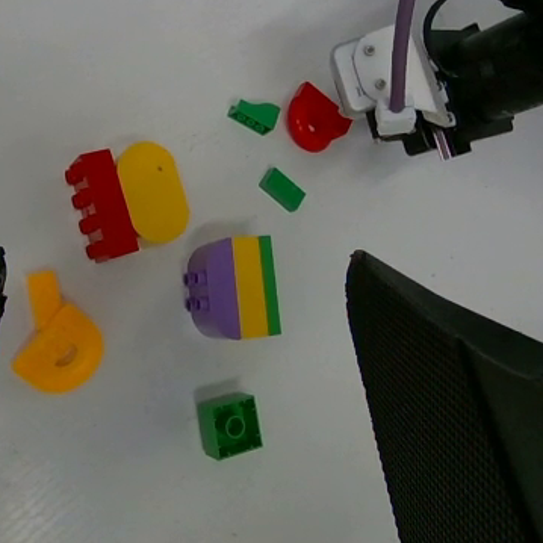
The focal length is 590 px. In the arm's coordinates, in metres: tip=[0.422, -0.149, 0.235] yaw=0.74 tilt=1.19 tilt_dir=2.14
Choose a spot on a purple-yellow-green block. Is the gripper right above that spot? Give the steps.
Purple-yellow-green block: pixel (230, 277)
Spot straight below the gripper: (42, 310)
Gap right in the image ≈ 0.110 m
Gap up in the image ≈ 0.024 m
Image right, in the arm's axes = (cos(yaw), sin(yaw)) = (cos(0.74), sin(0.74)) = (0.738, 0.674)
Image up, in the arm's axes = (-sin(yaw), cos(yaw)) = (-0.674, 0.738)
Move = gap right × image right + gap up × image up = 0.110 × (0.738, 0.674) + 0.024 × (-0.674, 0.738) = (0.065, 0.092) m
New position = tip + move = (0.422, -0.149) + (0.065, 0.092) = (0.487, -0.057) m
Length of the move = √(0.065² + 0.092²) = 0.113 m
Lined up (within 0.02 m)? 0.113 ≥ 0.02, so no
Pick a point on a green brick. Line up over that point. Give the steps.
Green brick: pixel (230, 416)
Spot straight below the gripper: (42, 310)
Gap right in the image ≈ 0.117 m
Gap up in the image ≈ -0.060 m
Image right, in the arm's axes = (cos(yaw), sin(yaw)) = (cos(0.74), sin(0.74)) = (0.738, 0.674)
Image up, in the arm's axes = (-sin(yaw), cos(yaw)) = (-0.674, 0.738)
Move = gap right × image right + gap up × image up = 0.117 × (0.738, 0.674) + (-0.060) × (-0.674, 0.738) = (0.127, 0.035) m
New position = tip + move = (0.422, -0.149) + (0.127, 0.035) = (0.549, -0.114) m
Length of the move = √(0.127² + 0.035²) = 0.132 m
Lined up to begin with (within 0.02 m)? 0.132 ≥ 0.02, so no
